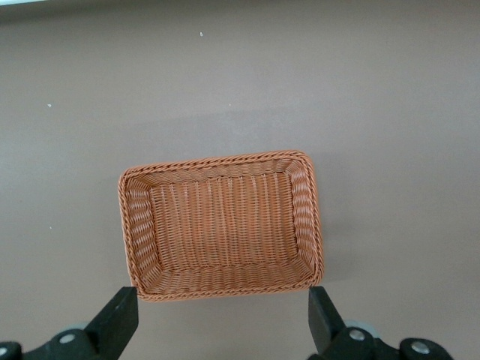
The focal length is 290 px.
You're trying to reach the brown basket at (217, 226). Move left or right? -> Left
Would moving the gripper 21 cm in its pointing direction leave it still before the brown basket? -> Yes
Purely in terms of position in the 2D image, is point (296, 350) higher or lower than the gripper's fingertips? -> Lower
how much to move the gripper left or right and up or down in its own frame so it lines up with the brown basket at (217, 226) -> 3.7 cm to the left, 5.4 cm down
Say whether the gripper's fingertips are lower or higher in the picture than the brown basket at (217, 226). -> Lower
